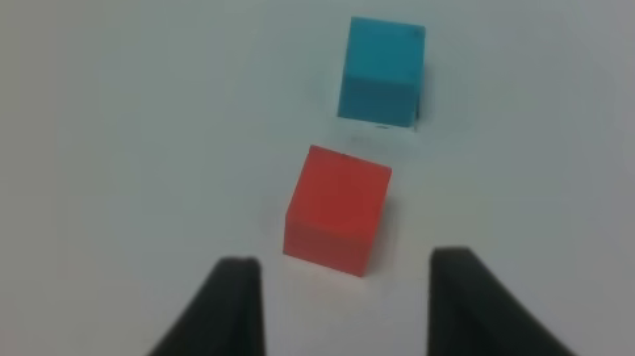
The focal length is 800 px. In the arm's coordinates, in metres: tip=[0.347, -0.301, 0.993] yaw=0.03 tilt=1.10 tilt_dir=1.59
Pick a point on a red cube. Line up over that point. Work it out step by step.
Red cube: pixel (337, 210)
Where the gripper would land: below the image
Error right in the image ≈ 0.022 m
Error up in the image ≈ 0.138 m
Image right, in the arm's axes = (cos(yaw), sin(yaw)) = (cos(0.03), sin(0.03)) = (1.000, 0.030)
Image up, in the arm's axes = (-sin(yaw), cos(yaw)) = (-0.030, 1.000)
Move = error right × image right + error up × image up = 0.022 × (1.000, 0.030) + 0.138 × (-0.030, 1.000) = (0.018, 0.139) m
Goal = tip + move = (0.347, -0.301) + (0.018, 0.139) = (0.365, -0.162) m
Distance to move = √(0.018² + 0.139²) = 0.140 m
Lined up already (within 0.02 m)? 0.140 ≥ 0.02, so no
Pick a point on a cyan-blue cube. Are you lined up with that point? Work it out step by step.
Cyan-blue cube: pixel (381, 71)
Where the gripper would land: below the image
Error right in the image ≈ 0.048 m
Error up in the image ≈ 0.218 m
Image right, in the arm's axes = (cos(yaw), sin(yaw)) = (cos(0.03), sin(0.03)) = (1.000, 0.030)
Image up, in the arm's axes = (-sin(yaw), cos(yaw)) = (-0.030, 1.000)
Move = error right × image right + error up × image up = 0.048 × (1.000, 0.030) + 0.218 × (-0.030, 1.000) = (0.041, 0.219) m
Goal = tip + move = (0.347, -0.301) + (0.041, 0.219) = (0.388, -0.082) m
Distance to move = √(0.041² + 0.219²) = 0.223 m
Lined up (within 0.02 m)? 0.223 ≥ 0.02, so no
